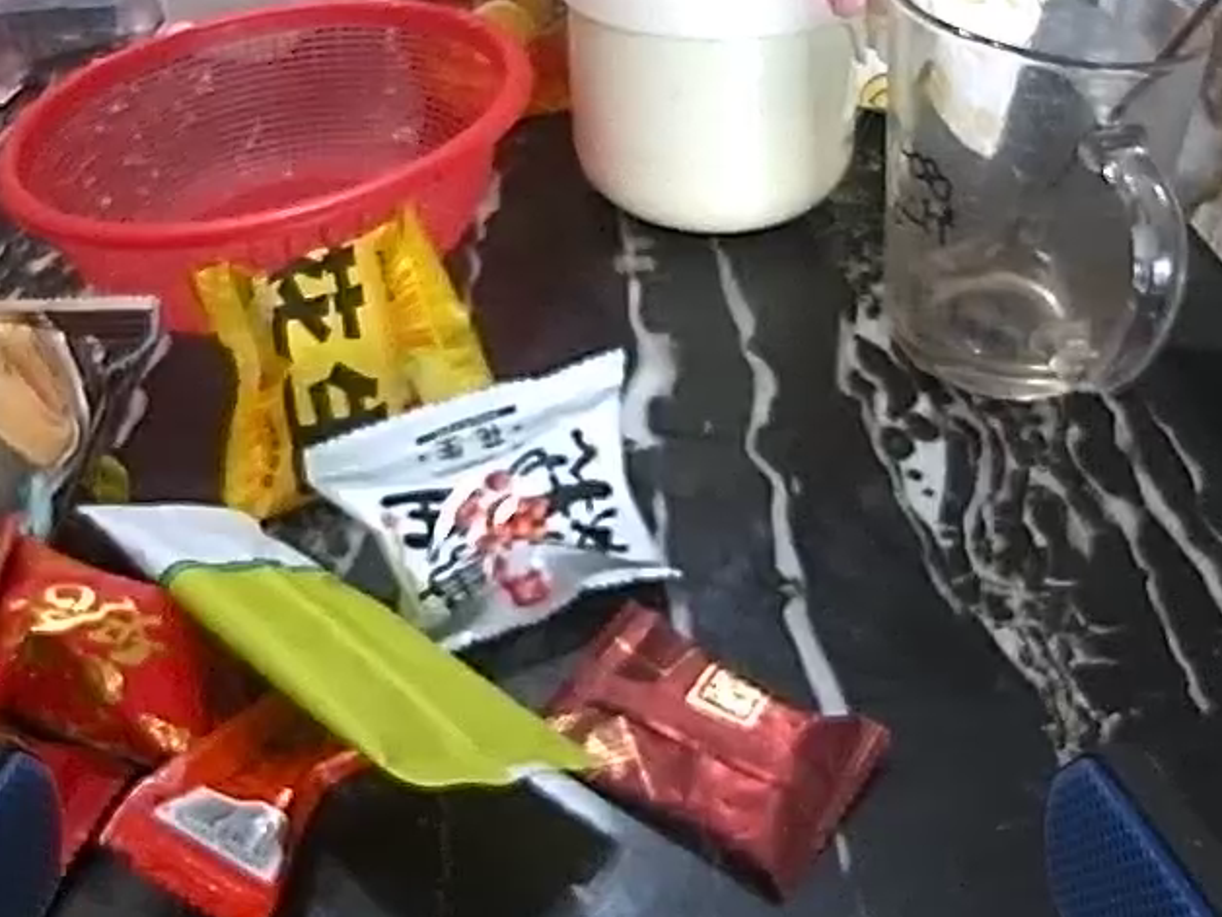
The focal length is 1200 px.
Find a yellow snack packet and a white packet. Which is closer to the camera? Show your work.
Yellow snack packet: pixel (359, 330), depth ≈ 30.0 cm
White packet: pixel (499, 507), depth ≈ 26.1 cm
Comparison: 26.1 < 30.0
Answer: white packet
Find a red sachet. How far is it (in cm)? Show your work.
Position in the image: (682, 734)
Edges: (663, 819), (747, 679)
Span in the image = √((747 − 663)² + (819 − 679)²) = 163 px
Real span ≈ 3.3 cm
Distance from the camera = focal length × real span ÷ span in the image = 1200 × 3.3 ÷ 163 = 24.3 cm
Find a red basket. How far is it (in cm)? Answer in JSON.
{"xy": [261, 137], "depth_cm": 45.6}
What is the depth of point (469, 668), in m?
0.27
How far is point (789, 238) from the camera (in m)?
0.39
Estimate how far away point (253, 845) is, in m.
0.21
